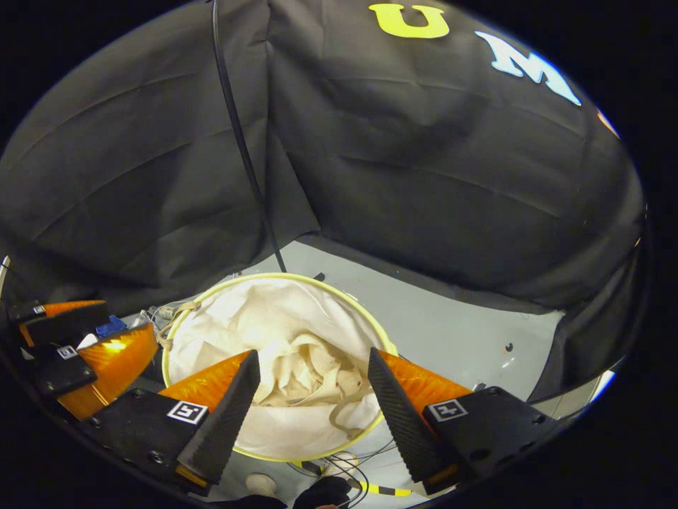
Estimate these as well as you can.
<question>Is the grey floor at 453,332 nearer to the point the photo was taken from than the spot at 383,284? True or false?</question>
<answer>True</answer>
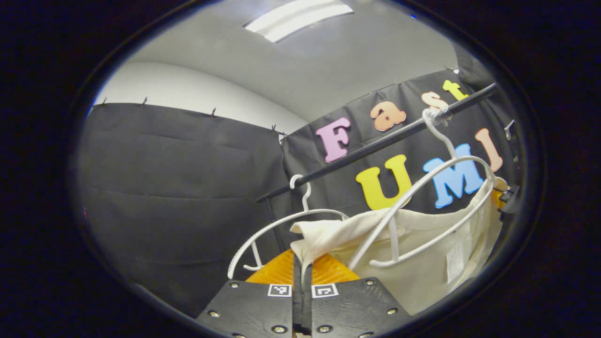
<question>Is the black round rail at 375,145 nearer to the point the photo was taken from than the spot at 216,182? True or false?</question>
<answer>True</answer>
